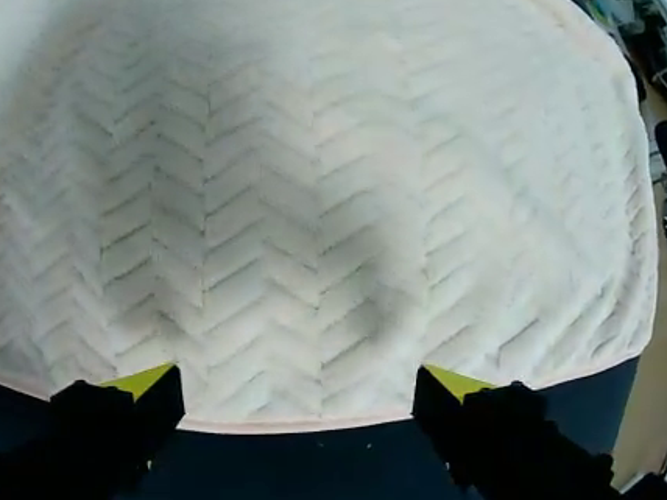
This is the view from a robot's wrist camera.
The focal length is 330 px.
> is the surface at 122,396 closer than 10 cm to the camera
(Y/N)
Y.
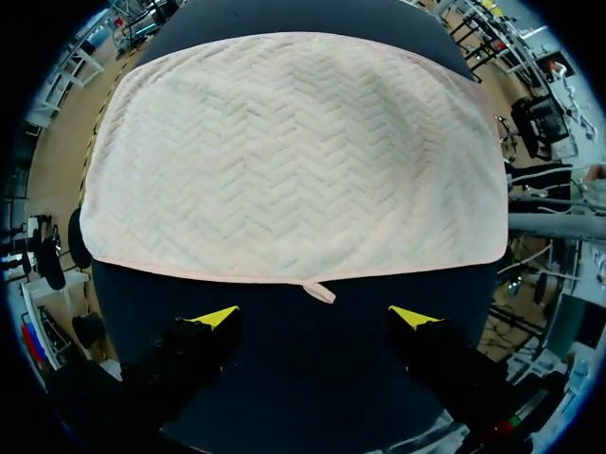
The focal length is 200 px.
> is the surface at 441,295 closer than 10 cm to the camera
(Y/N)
N.
